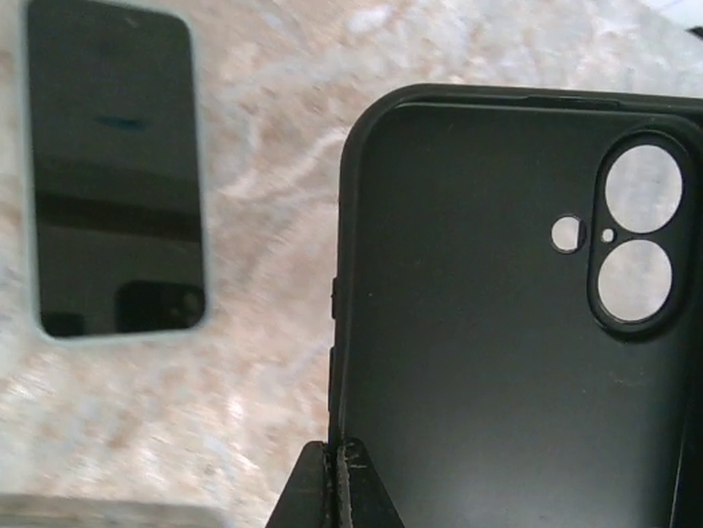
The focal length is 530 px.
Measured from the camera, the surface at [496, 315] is 10.7 centimetres away.
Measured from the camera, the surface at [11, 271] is 20.4 centimetres away.
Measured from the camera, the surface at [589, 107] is 10.6 centimetres away.
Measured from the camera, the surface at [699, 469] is 11.0 centimetres away.
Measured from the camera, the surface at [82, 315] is 20.6 centimetres away.
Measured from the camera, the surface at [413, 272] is 10.6 centimetres away.
